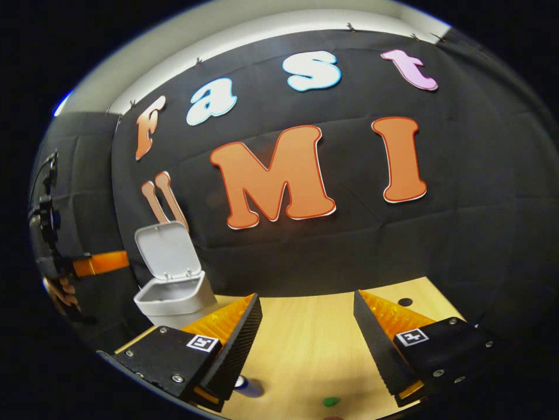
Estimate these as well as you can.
With point (x=202, y=295) as zero, what's the depth of point (x=399, y=298)?

6.6 cm

With point (x=222, y=336) as zero, what's the depth of point (x=331, y=83)?

36.4 cm

what depth is point (x=340, y=152) at

48.4 cm

How far does point (x=349, y=244) lie from the point of view of this shot?

53.4 cm

